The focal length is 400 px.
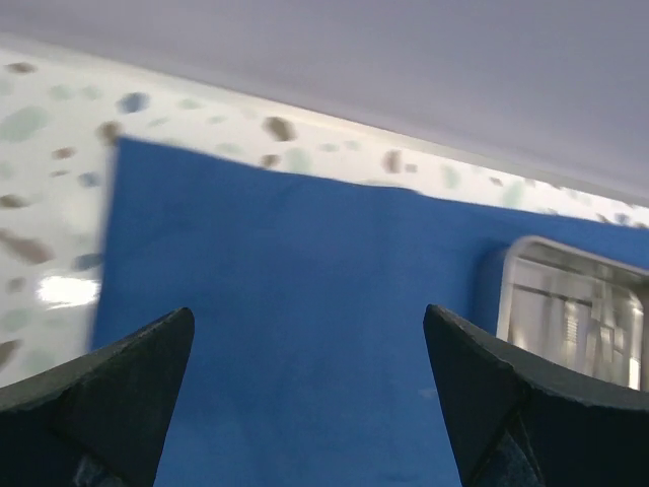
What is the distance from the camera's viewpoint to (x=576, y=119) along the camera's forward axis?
0.956 feet

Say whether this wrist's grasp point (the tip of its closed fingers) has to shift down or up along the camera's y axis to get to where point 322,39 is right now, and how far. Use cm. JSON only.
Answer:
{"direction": "up", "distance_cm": 14.3}

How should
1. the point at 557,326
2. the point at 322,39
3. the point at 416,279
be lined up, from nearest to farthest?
1. the point at 322,39
2. the point at 416,279
3. the point at 557,326

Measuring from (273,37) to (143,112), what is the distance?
9.7 cm

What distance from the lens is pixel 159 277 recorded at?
0.805 feet

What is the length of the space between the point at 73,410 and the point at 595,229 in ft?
1.500

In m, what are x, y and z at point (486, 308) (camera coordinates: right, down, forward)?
(0.128, 0.051, 0.325)

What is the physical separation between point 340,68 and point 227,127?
3.38 inches

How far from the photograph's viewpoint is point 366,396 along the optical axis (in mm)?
289

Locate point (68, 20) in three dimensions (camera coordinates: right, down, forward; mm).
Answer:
(-151, -130, 225)

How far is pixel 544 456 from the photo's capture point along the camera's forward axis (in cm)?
6.9

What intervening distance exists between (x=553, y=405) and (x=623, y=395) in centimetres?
1.2

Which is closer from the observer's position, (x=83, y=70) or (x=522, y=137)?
(x=83, y=70)

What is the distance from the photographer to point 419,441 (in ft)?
0.978

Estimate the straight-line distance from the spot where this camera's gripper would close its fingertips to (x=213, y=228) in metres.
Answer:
0.135

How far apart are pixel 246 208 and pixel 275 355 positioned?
0.101 metres

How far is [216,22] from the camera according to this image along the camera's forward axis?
217 millimetres

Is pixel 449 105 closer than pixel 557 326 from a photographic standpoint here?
Yes

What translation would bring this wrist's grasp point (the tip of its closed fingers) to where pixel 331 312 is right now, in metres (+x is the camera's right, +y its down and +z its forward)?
(0.008, 0.023, 0.138)

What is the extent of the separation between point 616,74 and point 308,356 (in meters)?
0.263

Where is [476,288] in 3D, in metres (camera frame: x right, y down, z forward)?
(0.122, 0.035, 0.332)

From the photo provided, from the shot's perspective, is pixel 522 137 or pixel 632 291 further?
pixel 632 291

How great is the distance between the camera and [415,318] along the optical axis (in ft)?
1.017

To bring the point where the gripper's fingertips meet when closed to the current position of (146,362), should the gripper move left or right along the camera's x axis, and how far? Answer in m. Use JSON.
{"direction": "left", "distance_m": 0.043}

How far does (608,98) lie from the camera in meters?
0.261

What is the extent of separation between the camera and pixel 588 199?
0.406m

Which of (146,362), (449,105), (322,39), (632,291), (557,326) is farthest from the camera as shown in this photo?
(632,291)
